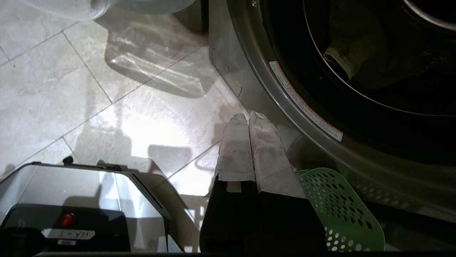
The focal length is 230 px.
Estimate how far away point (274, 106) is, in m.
0.598
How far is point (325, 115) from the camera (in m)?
0.487
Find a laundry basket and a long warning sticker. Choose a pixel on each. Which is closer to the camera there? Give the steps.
Laundry basket: at (355, 235), depth ≈ 61.5 cm
Long warning sticker: at (322, 123), depth ≈ 52.5 cm
Compare the depths: 52.5 < 61.5
Answer: long warning sticker
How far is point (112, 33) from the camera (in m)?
0.859
